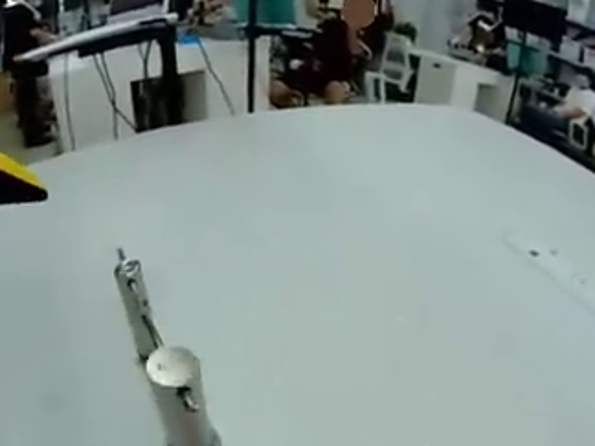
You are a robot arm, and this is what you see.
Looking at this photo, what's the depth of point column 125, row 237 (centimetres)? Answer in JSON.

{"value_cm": 30.6}

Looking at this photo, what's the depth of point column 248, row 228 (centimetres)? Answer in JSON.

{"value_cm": 32.8}

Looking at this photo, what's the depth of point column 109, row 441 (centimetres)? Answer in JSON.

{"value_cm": 15.1}

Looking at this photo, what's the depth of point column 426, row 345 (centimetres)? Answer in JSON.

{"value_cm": 22.8}

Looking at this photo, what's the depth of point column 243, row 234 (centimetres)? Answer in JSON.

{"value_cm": 31.9}

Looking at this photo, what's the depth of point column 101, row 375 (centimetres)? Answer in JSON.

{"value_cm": 18.5}

